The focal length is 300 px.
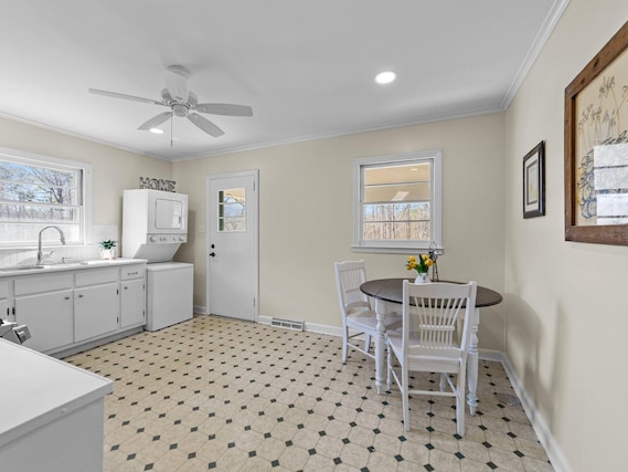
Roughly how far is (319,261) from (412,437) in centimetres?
219

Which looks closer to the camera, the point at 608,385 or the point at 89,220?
the point at 608,385

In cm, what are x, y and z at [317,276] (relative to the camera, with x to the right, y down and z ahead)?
(4, 52, 380)

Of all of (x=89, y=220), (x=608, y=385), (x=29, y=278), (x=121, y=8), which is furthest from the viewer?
(x=89, y=220)

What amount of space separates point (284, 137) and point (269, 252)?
1.55m

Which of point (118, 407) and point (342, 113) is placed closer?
point (118, 407)

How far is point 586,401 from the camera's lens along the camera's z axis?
4.52ft

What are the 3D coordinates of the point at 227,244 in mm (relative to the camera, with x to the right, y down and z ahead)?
(-1279, 129, 4420)

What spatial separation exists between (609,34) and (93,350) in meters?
4.63

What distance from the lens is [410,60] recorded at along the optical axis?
2.19 metres

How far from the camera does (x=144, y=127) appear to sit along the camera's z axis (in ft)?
8.34

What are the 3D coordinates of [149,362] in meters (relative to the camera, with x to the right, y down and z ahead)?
(-1.63, 1.25, 2.95)

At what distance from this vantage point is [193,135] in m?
3.74

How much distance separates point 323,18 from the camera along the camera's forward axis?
1.75m

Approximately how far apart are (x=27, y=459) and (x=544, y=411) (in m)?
2.45

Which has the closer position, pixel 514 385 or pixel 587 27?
pixel 587 27

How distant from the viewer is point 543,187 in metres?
1.93

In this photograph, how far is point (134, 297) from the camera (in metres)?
3.70

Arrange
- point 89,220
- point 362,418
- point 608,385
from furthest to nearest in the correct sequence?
point 89,220 > point 362,418 > point 608,385

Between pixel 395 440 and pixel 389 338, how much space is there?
67 centimetres

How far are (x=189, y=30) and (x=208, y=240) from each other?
315 cm

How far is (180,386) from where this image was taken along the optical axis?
249 cm

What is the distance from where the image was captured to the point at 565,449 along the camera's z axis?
1.56 meters
